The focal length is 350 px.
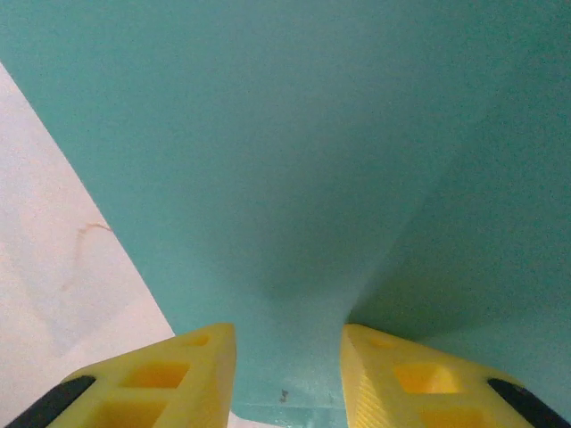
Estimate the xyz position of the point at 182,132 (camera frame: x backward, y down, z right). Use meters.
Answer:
(-0.087, -0.020, -0.025)

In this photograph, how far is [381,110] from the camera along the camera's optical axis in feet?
0.212

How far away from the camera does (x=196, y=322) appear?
12.3cm

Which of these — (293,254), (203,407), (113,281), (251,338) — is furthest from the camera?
(113,281)

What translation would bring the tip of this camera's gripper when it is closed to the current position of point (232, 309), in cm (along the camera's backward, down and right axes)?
(-1.7, -0.3, -1.8)

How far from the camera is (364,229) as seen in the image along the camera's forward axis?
0.254ft

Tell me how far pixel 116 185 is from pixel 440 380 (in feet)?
0.337

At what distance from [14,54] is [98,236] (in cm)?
6.5

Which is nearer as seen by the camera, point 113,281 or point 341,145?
point 341,145

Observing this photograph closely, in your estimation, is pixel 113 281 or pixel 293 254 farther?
pixel 113 281

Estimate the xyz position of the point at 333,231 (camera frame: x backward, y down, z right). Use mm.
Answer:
(-81, 4, 11)

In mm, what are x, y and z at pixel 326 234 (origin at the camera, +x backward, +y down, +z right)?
(-82, 5, 10)

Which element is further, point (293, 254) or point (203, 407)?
point (293, 254)

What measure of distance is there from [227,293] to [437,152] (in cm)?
7.4

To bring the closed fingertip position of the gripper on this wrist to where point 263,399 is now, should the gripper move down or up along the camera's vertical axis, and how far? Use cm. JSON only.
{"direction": "down", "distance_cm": 3.3}

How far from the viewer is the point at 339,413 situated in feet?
0.360

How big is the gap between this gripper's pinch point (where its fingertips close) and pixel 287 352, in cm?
1.7

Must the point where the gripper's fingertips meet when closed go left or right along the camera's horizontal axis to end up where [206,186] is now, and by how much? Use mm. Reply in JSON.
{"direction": "left", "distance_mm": 22}

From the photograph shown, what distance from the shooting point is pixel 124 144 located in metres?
0.100

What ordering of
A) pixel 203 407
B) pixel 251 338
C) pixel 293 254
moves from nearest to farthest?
pixel 203 407 < pixel 293 254 < pixel 251 338

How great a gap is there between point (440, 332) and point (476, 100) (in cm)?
5.2

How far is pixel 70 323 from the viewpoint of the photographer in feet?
0.600

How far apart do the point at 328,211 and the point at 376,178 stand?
0.045 ft

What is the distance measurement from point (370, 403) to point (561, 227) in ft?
0.153

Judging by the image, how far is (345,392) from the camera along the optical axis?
0.087 m

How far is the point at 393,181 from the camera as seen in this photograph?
0.070 meters

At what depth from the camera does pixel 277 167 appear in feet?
0.262
